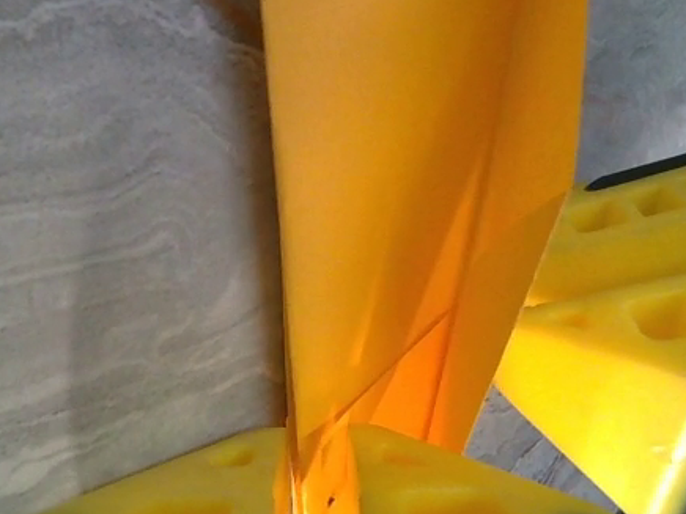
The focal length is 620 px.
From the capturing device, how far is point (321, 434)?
0.10 metres

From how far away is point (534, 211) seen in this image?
124mm

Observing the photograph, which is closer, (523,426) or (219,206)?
(219,206)

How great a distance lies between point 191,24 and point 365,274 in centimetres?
4.9

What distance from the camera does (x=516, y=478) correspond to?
0.244ft

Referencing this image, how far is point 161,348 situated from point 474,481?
1.60 inches

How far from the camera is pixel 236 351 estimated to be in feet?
0.28

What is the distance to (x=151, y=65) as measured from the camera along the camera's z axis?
0.07 metres

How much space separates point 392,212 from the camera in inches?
4.07

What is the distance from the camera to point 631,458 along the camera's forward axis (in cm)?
10.3

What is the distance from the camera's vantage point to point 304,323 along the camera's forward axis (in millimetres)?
93

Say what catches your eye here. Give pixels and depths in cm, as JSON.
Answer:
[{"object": "paper", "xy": [422, 85], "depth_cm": 10.1}]

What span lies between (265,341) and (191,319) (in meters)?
0.01

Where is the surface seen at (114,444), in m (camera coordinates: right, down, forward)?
(-0.028, 0.023, 0.074)

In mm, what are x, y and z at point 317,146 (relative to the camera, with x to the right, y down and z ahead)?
(-4, -16, 86)

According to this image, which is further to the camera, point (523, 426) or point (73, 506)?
point (523, 426)

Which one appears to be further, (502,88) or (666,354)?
(502,88)

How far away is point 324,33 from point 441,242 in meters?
0.05
